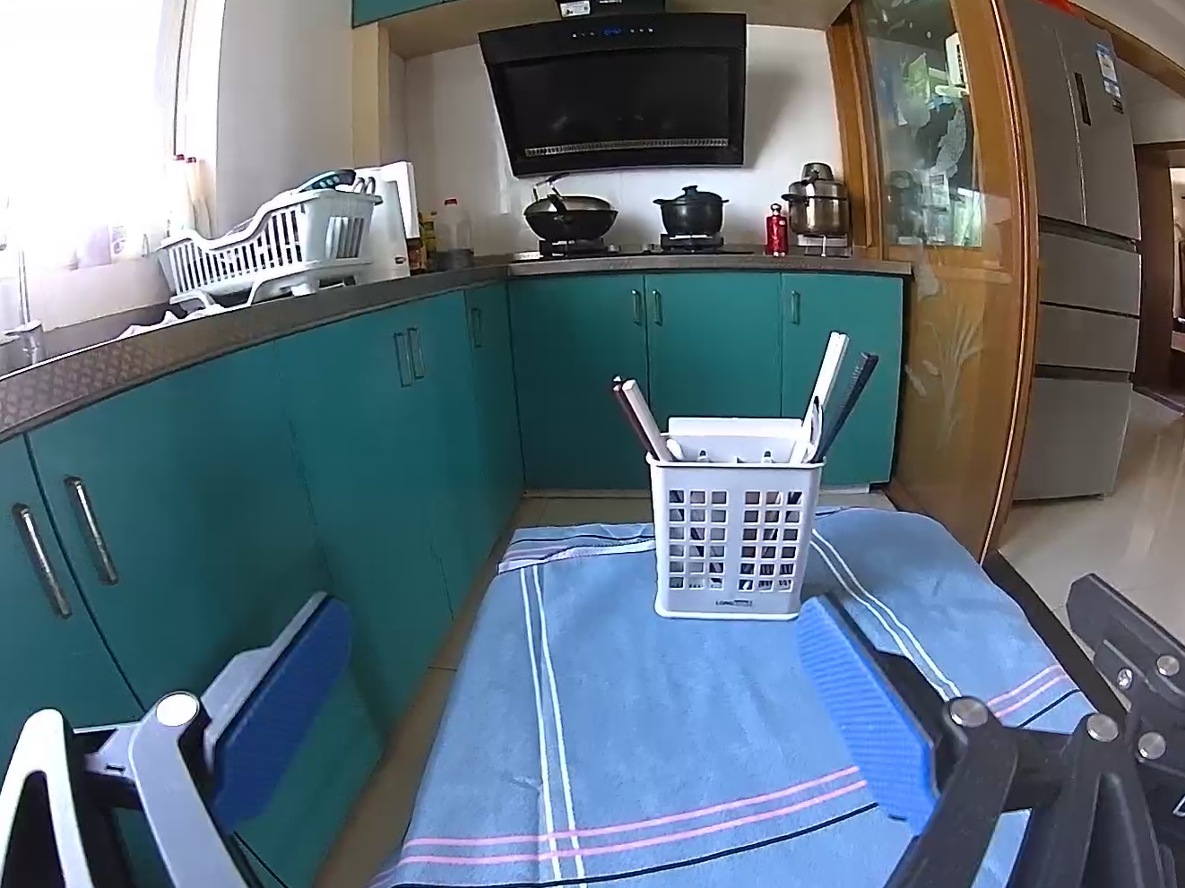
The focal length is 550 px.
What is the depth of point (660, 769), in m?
0.32
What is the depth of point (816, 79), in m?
1.72
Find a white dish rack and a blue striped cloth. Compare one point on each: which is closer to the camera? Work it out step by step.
White dish rack: pixel (733, 511), depth ≈ 43.3 cm
Blue striped cloth: pixel (649, 826), depth ≈ 27.5 cm
Comparison: 27.5 < 43.3
Answer: blue striped cloth
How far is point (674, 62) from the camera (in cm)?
153.5
